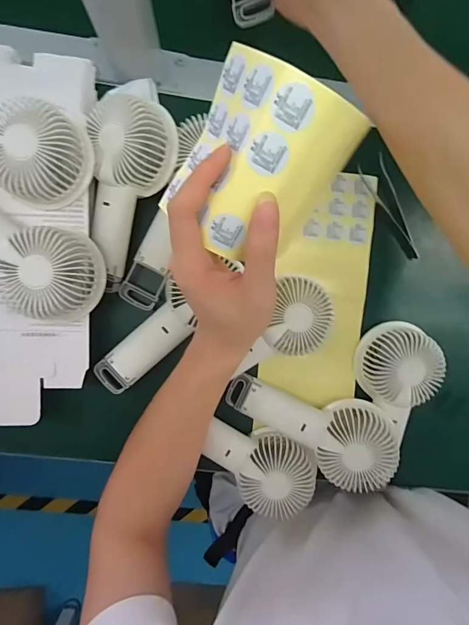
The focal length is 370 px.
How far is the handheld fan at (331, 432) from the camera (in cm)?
38.9
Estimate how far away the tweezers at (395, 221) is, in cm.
40.7
